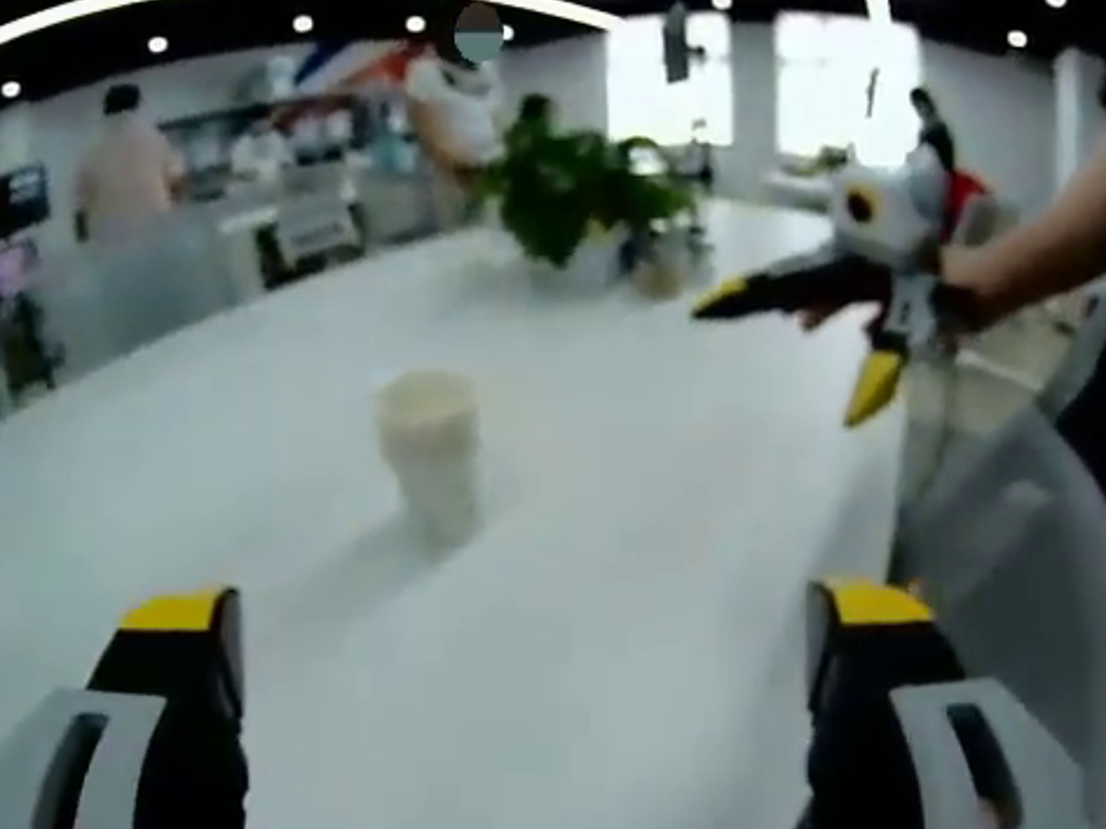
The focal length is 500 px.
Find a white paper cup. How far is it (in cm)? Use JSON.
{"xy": [429, 446], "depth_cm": 31.6}
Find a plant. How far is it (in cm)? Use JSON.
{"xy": [565, 188], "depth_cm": 71.1}
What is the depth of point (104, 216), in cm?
155.6
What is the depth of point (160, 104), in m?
3.45
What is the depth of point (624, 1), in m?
4.48
